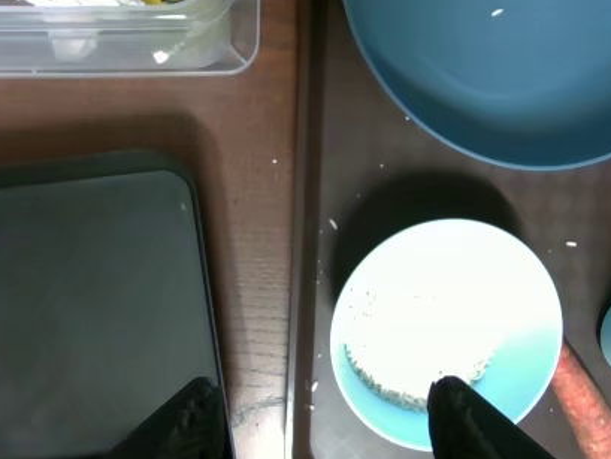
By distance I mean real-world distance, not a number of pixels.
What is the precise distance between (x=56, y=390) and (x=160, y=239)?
0.347 ft

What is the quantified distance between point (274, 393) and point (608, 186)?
23.6 centimetres

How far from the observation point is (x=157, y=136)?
0.883ft

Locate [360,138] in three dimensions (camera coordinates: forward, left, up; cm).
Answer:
(27.3, -3.1, 5.1)

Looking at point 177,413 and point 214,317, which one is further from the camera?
point 214,317

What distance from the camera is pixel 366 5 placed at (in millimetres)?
252

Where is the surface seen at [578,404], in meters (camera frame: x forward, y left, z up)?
(0.277, -0.160, -0.103)

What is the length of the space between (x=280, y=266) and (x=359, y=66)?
121 mm

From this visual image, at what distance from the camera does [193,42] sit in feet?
0.837

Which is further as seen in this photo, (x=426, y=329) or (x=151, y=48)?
(x=426, y=329)

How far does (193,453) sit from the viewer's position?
78mm

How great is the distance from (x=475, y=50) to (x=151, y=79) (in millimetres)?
180

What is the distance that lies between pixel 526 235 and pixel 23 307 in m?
0.291

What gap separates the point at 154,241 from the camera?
27.3cm

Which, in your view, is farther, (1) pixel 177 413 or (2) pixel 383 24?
(2) pixel 383 24

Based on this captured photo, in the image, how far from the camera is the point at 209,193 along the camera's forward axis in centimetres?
27.4

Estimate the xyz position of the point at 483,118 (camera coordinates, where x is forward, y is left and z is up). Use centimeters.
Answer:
(27.0, -10.0, 6.2)

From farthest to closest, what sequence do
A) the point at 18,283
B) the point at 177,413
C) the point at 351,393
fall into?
the point at 18,283 → the point at 351,393 → the point at 177,413

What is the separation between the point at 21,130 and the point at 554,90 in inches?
11.70

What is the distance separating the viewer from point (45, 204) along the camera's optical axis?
0.268 m

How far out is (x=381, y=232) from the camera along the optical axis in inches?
11.00

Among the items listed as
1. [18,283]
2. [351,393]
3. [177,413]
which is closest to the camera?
[177,413]

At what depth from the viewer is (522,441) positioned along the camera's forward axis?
0.215 ft
